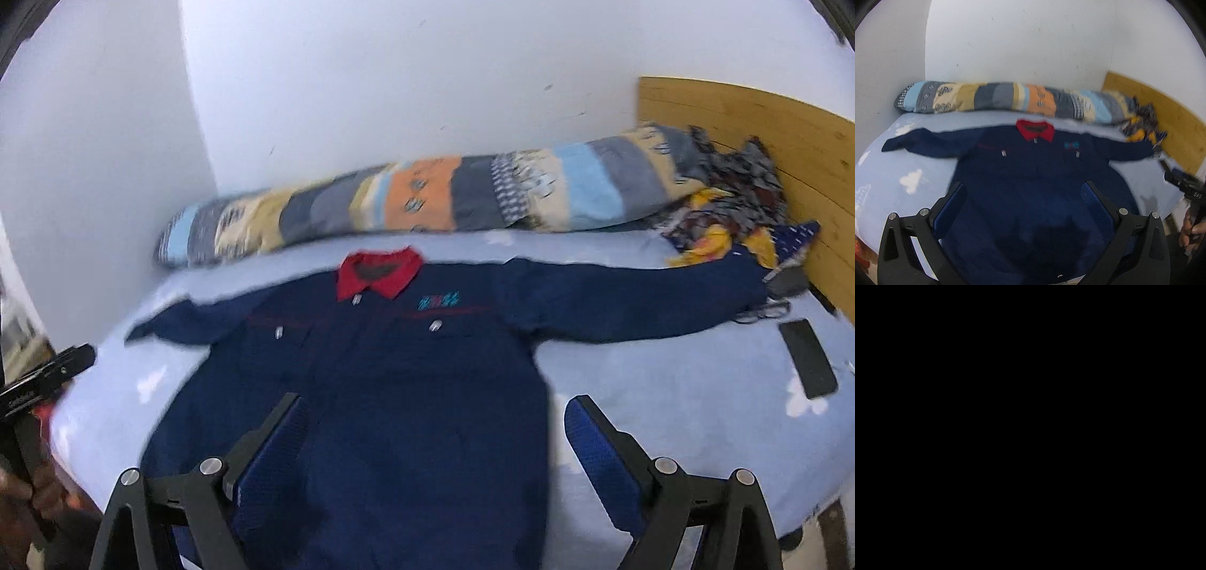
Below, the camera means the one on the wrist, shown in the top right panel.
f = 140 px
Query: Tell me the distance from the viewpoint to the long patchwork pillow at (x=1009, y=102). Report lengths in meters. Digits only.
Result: 0.711
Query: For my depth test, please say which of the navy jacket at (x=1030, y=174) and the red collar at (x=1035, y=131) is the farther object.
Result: red collar
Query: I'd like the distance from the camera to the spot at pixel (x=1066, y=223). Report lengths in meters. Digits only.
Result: 0.259
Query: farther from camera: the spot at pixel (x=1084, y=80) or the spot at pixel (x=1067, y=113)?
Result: spot at pixel (x=1084, y=80)
